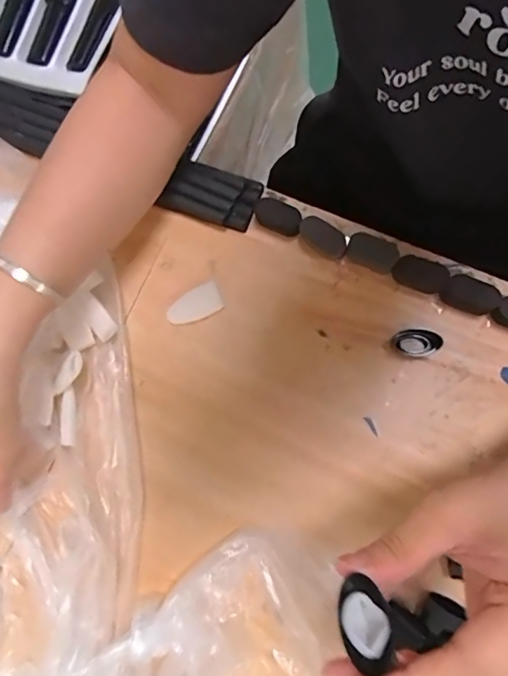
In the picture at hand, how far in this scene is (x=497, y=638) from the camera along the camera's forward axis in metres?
0.160

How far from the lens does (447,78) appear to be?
0.268 metres

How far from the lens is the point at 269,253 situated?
0.362 metres

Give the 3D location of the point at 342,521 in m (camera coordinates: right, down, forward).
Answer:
(0.061, 0.127, 0.321)

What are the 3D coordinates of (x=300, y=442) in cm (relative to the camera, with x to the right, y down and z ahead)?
(3.3, 7.5, 33.3)

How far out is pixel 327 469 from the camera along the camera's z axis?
330 millimetres

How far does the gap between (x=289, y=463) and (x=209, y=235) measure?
0.186 metres

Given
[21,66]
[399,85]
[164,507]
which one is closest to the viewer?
[399,85]

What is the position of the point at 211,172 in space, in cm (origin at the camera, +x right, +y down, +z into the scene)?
(-3.4, -13.0, 36.6)

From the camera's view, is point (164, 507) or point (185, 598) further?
point (164, 507)

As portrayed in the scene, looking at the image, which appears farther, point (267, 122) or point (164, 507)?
point (267, 122)

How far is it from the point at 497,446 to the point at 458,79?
0.773ft

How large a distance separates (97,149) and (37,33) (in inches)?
10.24

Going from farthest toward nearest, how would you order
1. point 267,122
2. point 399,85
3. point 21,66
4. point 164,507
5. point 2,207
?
point 267,122, point 21,66, point 2,207, point 164,507, point 399,85

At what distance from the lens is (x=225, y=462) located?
33.1 centimetres

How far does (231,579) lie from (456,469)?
0.169m

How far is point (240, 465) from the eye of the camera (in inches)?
13.03

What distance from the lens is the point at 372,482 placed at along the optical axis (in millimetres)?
325

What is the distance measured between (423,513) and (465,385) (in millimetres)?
157

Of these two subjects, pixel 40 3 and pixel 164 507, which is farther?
pixel 40 3

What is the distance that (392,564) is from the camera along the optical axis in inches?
7.51

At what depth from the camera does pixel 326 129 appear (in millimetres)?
450

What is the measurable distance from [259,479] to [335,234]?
0.186 metres
